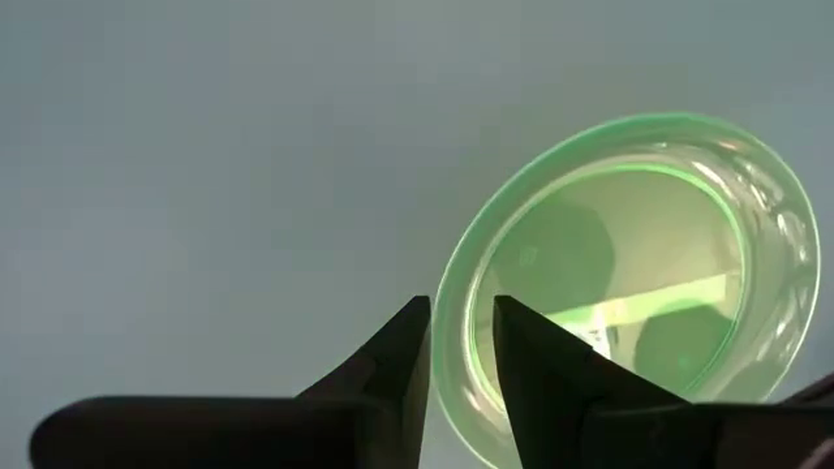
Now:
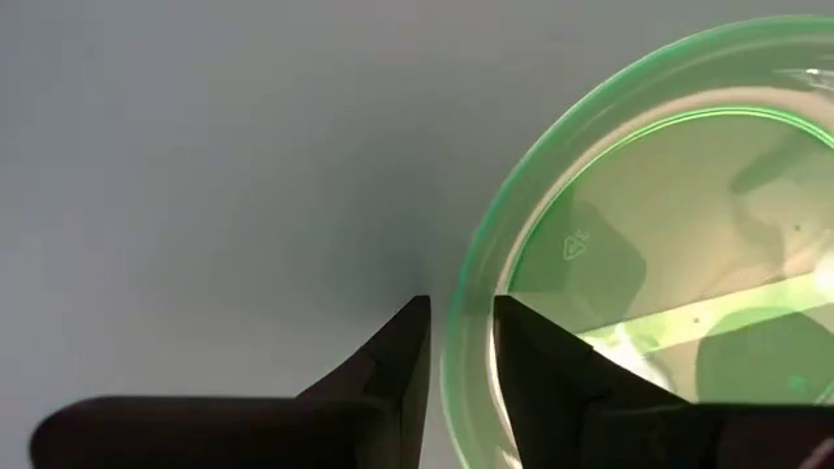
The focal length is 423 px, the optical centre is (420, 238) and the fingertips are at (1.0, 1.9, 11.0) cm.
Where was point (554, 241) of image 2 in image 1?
[512, 255]
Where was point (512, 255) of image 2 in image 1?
[481, 265]
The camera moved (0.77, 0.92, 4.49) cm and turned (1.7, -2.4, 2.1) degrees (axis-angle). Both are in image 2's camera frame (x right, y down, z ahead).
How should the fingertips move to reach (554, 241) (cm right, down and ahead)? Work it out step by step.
Match in image 1: (512, 255)
Lens distortion: small
Corrected for the turn = (512, 255) rotated by (-1.7, 2.4, -2.1) degrees = (532, 264)
Disparity in y = 264 − 241 = 23 px
Pixels from centre = 264 − 238 = 26 px
Depth = (focal length × move down − pixels from centre × move ahead) ÷ disparity = (423 × 0.92 − 26 × 4.49) ÷ 23 = (389.16 − 116.74) ÷ 23 = 272.42 ÷ 23 = 11.8 cm
Right of the camera = (x − centre x) × depth ÷ focal length = (554 − 420) × 11.8 ÷ 423 = 3.7 cm
Down from the camera = (y − centre y) × depth ÷ focal length = (241 − 238) × 11.8 ÷ 423 = 0.1 cm
Offset = (right, down, depth) − fingertips = (3.7, 0.1, 11.8) − (1.0, 1.9, 11.0) = (2.7, -1.8, 0.8) cm
Would closing now pinch that exact spot? maybe
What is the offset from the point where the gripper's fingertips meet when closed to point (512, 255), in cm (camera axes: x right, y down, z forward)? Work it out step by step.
Match in image 1: (481, 265)
Lens distortion: small
Corrected for the turn = (481, 265) rotated by (-1.7, 2.4, -2.1) degrees = (501, 275)
Disparity in y = 275 − 255 = 20 px
Pixels from centre = 275 − 238 = 37 px
Depth = (focal length × move down − pixels from centre × move ahead) ÷ disparity = (423 × 0.92 − 37 × 4.49) ÷ 20 = (389.16 − 166.13) ÷ 20 = 223.03 ÷ 20 = 11.2 cm
Right of the camera = (x − centre x) × depth ÷ focal length = (512 − 420) × 11.2 ÷ 423 = 2.4 cm
Down from the camera = (y − centre y) × depth ÷ focal length = (255 − 238) × 11.2 ÷ 423 = 0.5 cm
Offset = (right, down, depth) − fingertips = (2.4, 0.5, 11.2) − (1.0, 1.9, 11.0) = (1.4, -1.4, 0.2) cm
Would closing now pinch that exact spot? maybe
